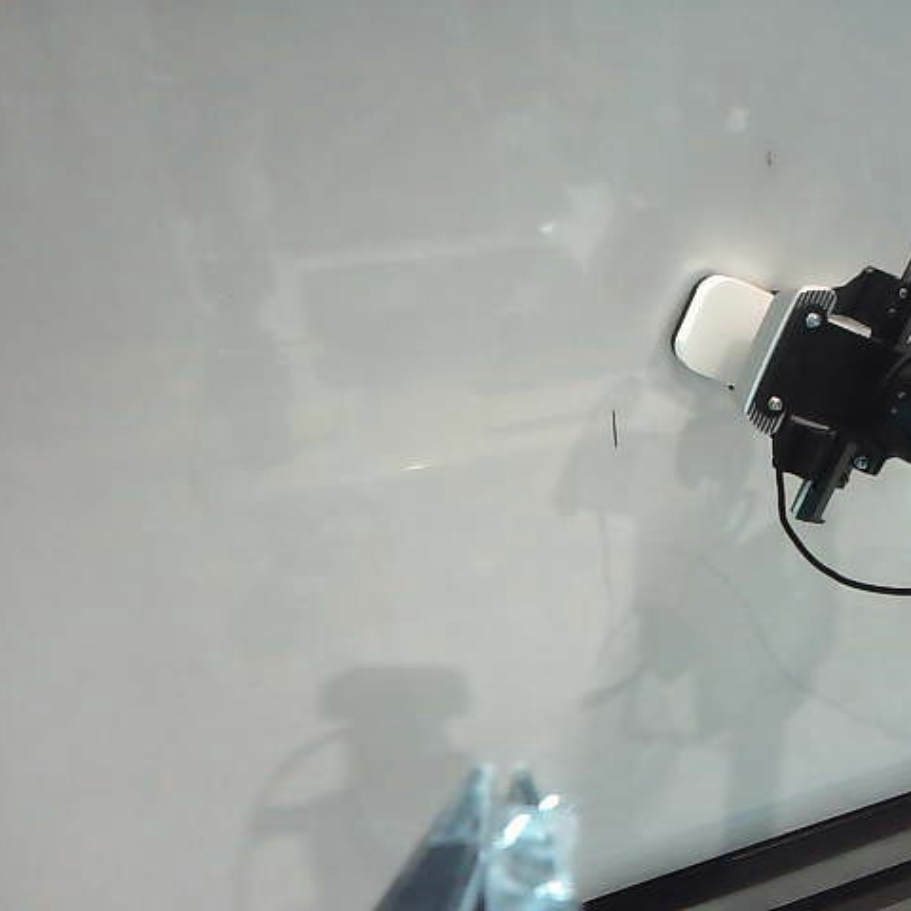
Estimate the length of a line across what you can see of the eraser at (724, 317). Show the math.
Real size: about 6.2 cm
Opposite edges: (701, 374), (740, 279)
Apparent size = sqrt((740 - 701)^2 + (374 - 279)^2) = 103 px
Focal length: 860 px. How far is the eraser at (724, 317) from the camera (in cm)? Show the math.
Depth = focal length * real size / apparent size = 860 * 6.2 / 103 = 51.8 cm
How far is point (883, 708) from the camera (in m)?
0.760
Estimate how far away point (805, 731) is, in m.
0.741
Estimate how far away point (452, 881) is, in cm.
68.0
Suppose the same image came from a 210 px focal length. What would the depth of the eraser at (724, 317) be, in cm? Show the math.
Depth = focal length * real size / apparent size = 210 * 6.2 / 103 = 12.6 cm
